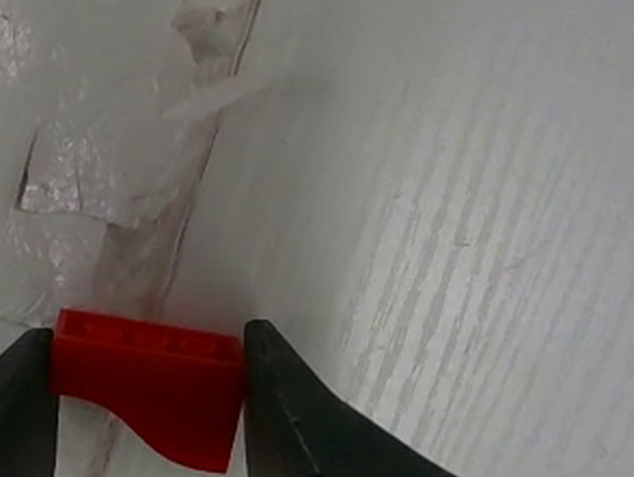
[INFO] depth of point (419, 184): 14.7 centimetres
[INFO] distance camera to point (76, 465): 15.2 centimetres
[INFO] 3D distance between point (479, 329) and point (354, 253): 2.6 centimetres
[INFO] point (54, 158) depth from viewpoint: 13.8 centimetres
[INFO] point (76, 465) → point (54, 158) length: 5.7 centimetres
